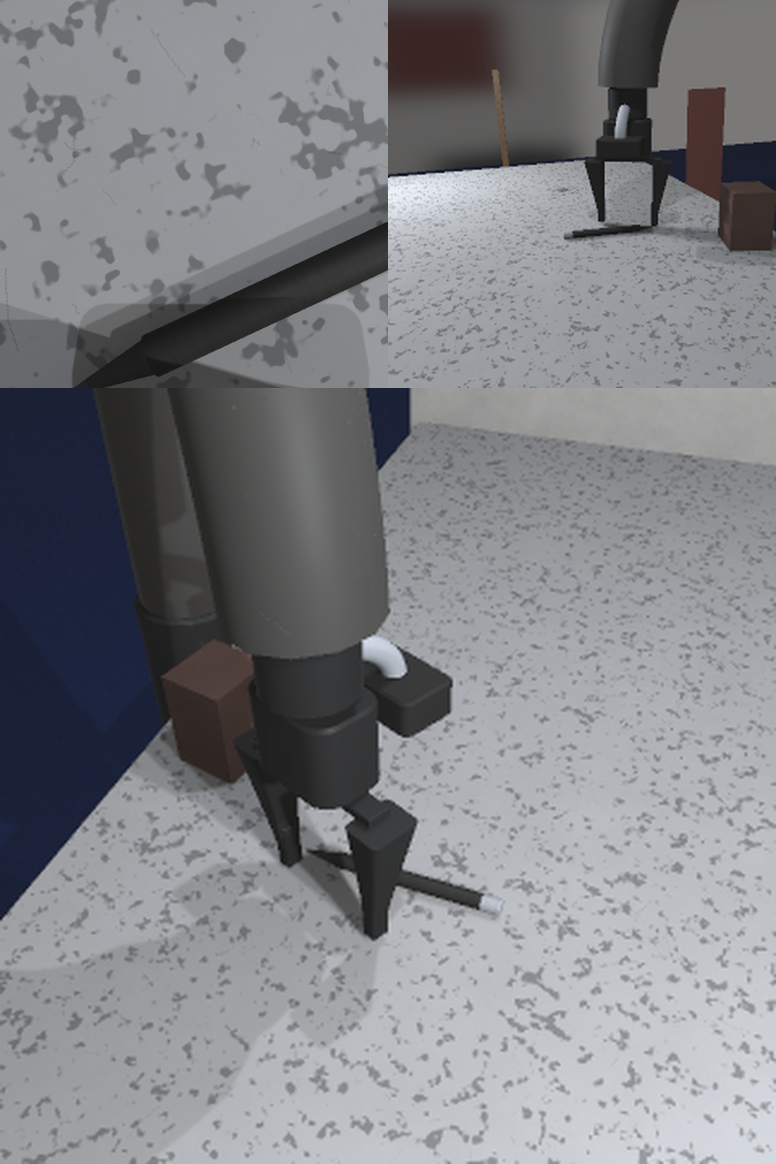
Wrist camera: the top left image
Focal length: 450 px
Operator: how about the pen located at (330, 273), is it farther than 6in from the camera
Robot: No.
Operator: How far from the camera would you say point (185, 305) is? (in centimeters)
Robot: Approximately 11.2cm.
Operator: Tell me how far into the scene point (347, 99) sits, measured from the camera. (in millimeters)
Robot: Approximately 111mm.
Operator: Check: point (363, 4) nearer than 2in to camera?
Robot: No.
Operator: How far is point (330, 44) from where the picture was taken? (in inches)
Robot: Approximately 4.4in.
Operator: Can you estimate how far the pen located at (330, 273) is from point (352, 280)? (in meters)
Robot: Approximately 0.006m.
